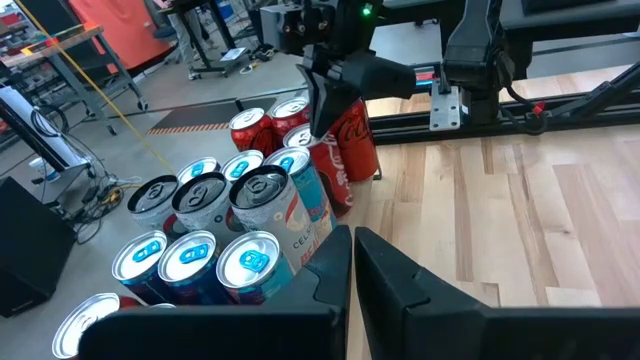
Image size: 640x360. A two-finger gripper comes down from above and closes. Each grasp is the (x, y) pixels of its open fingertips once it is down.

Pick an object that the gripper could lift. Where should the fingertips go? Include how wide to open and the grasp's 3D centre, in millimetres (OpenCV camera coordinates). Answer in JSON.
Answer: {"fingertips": [[225, 221], [304, 178]], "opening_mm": 78, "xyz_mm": [-50, 14, 284]}

